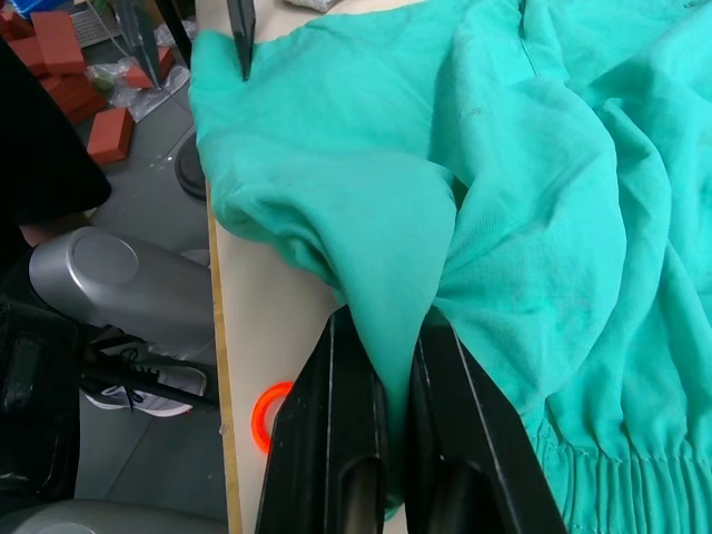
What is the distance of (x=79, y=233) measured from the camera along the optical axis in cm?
35.2

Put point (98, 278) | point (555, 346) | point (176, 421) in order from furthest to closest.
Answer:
point (176, 421) → point (98, 278) → point (555, 346)

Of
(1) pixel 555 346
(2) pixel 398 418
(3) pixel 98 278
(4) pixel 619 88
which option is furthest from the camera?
(3) pixel 98 278

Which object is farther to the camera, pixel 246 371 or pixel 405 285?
pixel 246 371

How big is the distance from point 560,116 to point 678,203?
51mm

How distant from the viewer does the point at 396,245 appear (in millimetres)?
79

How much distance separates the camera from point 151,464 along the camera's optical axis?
2.700 feet

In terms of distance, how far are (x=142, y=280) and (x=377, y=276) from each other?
0.362 meters

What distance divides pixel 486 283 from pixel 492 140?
54 mm

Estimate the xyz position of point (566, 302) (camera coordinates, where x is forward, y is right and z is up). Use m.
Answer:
(0.106, 0.053, -0.009)

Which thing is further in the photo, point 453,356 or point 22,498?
point 22,498

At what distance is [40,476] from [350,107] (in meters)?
0.281

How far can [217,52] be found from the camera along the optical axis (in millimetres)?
244

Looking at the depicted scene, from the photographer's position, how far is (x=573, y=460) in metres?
0.111

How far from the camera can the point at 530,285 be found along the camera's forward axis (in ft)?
0.343

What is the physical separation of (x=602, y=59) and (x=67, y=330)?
0.382 metres

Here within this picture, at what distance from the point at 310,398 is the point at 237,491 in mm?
129

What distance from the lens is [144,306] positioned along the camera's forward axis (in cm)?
38.1

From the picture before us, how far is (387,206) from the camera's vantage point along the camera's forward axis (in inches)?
3.52

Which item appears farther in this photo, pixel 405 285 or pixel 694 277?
pixel 694 277

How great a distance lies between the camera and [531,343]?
0.099 metres

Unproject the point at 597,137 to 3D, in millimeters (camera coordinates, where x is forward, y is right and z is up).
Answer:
(136, 79, 41)

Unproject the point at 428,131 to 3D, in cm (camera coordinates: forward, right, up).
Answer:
(17.8, 3.2, 5.5)
